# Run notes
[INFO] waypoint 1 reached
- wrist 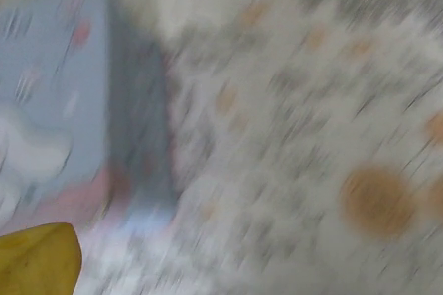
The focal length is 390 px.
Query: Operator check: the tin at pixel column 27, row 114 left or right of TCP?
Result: left
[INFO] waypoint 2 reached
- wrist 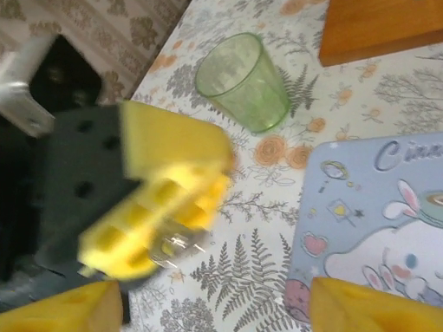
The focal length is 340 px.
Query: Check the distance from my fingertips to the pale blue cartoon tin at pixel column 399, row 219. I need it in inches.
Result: 6.1 inches
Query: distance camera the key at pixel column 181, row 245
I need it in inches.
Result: 4.9 inches
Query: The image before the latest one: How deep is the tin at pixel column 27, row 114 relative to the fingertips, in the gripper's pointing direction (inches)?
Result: 3.7 inches
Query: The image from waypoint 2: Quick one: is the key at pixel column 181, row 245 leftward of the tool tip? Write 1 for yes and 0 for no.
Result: 1
